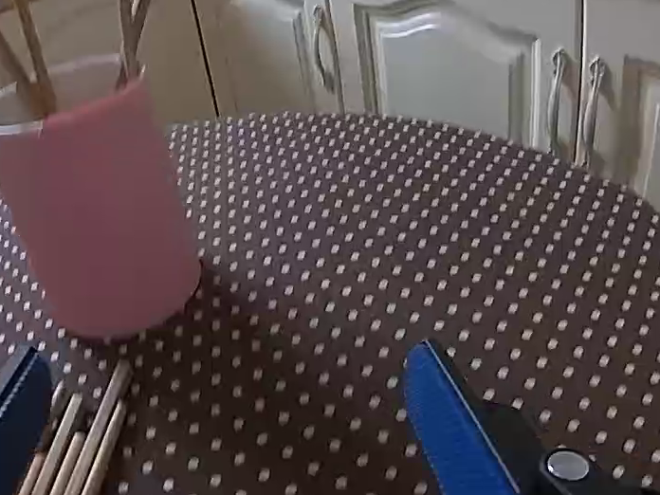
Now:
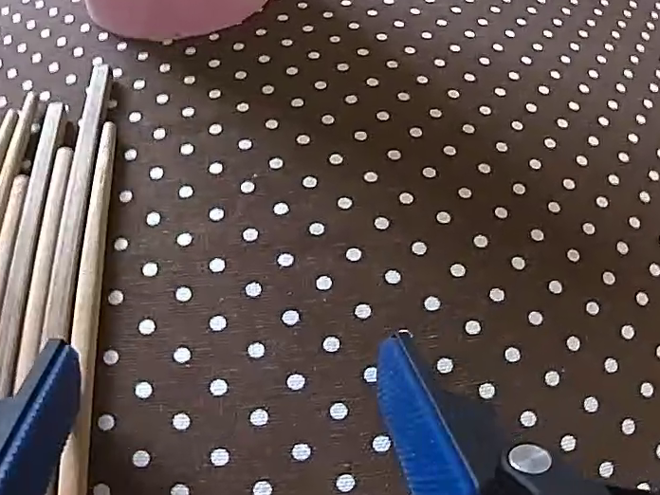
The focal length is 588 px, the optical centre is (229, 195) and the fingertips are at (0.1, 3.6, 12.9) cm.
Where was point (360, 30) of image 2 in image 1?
[278, 333]
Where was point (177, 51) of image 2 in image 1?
[114, 351]
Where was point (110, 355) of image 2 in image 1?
out of view
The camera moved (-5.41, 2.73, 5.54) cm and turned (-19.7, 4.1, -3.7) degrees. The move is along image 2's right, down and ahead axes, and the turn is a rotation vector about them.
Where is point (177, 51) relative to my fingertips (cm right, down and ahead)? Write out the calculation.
In image 1: (114, 351)
Lens distortion: small
Without the rotation = (114, 351) rotated by (19.7, -4.1, 3.7) degrees = (70, 137)
Parallax in x = 70 - 177 = -107 px
Pixels from centre = 70 - 229 = -159 px
Depth = (focal length · move right - pixels from centre · move ahead) / parallax = (588 · (-5.41) - (-159) · 5.54) / (-107) = (-3181.08 - (-880.86)) / (-107) = -2300.22 / (-107) = 21.5 cm
Right of the camera = (x - centre x) · depth / focal length = (177 - 229) · 21.5 / 588 = -1.9 cm
Down from the camera = (y - centre y) · depth / focal length = (51 - 195) · 21.5 / 588 = -5.3 cm
From the fingertips = (right, down, depth) - fingertips = (-1.9, -5.3, 21.5) - (0.1, 3.6, 12.9) = (-2.0, -8.9, 8.6) cm
Would closing now pinch that exact spot? no
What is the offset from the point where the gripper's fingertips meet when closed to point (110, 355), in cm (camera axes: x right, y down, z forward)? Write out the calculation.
In image 1: out of view, so can't triangulate
Estimated depth ≈ 13.5 cm
Right of the camera = (x - centre x) · depth / focal length = (110 - 229) · 13.5 / 588 = -2.7 cm
Down from the camera = (y - centre y) · depth / focal length = (355 - 195) · 13.5 / 588 = 3.7 cm
From the fingertips = (right, down, depth) - fingertips = (-2.7, 3.7, 13.5) - (0.1, 3.6, 12.9) = (-2.8, 0.1, 0.6) cm
Would closing now pinch that exact spot? maybe
